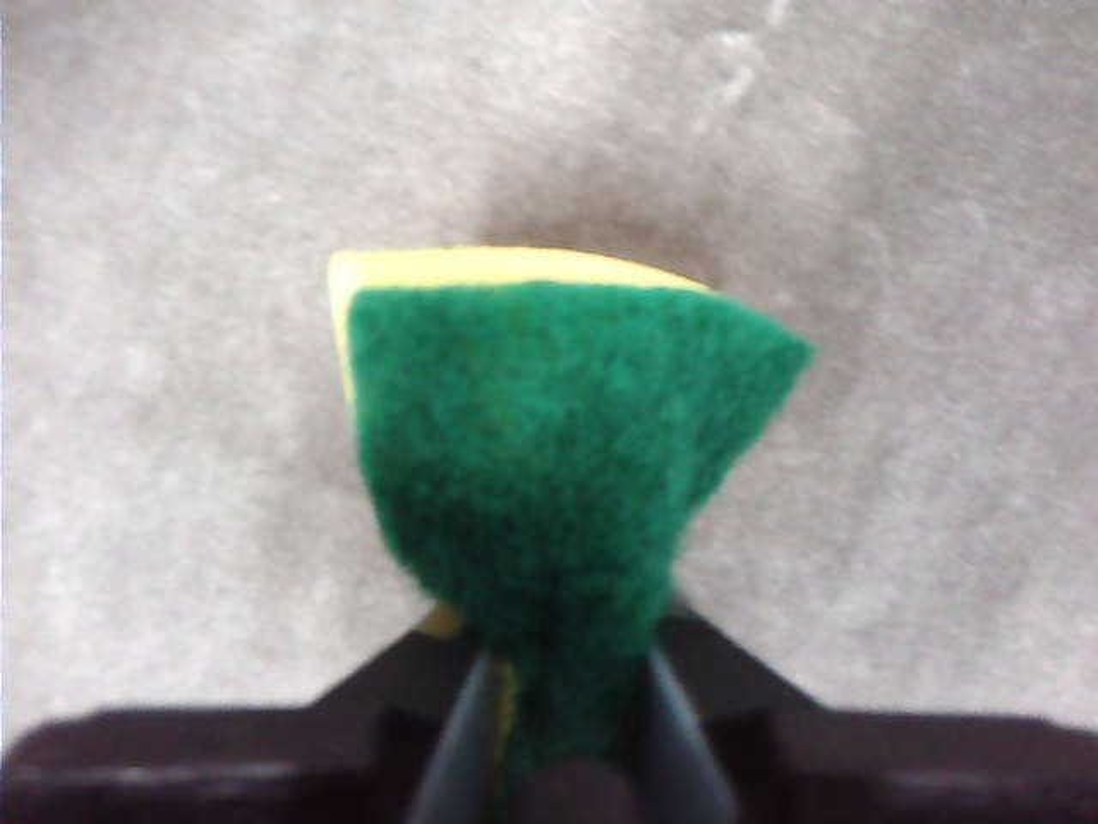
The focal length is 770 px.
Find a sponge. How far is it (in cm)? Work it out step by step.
Location: (558, 447)
Opposite edges: (345, 382), (677, 558)
Span in the image = sqrt((677 - 345)^2 + (558 - 382)^2) = 376 px
Actual span: about 4.9 cm
Depth = focal length * actual span / span in the image = 770 * 4.9 / 376 = 10.0 cm
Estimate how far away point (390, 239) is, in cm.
12.8
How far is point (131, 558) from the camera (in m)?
0.135
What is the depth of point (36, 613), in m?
0.137
